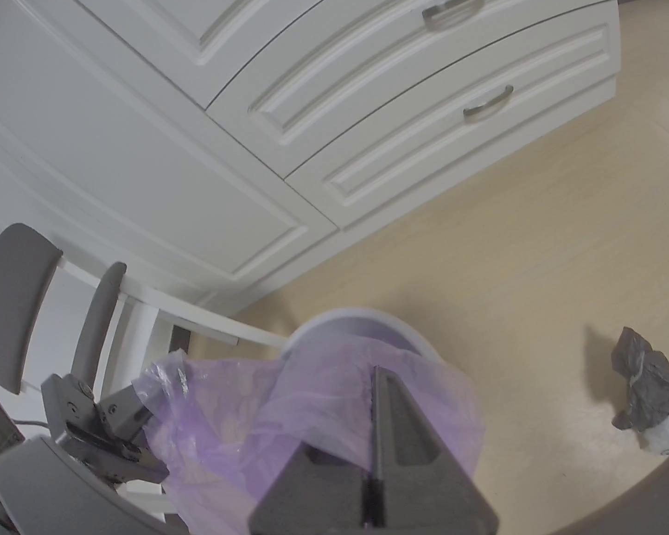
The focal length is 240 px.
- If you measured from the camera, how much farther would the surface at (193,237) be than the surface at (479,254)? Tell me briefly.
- Something like 5.3 inches.
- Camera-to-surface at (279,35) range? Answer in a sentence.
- It's about 9.4 inches away.
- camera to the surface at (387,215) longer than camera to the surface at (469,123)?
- Yes.
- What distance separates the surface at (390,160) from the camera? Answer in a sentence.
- The depth is 16.4 inches.
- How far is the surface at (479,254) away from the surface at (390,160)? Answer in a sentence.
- That's roughly 9.7 inches.
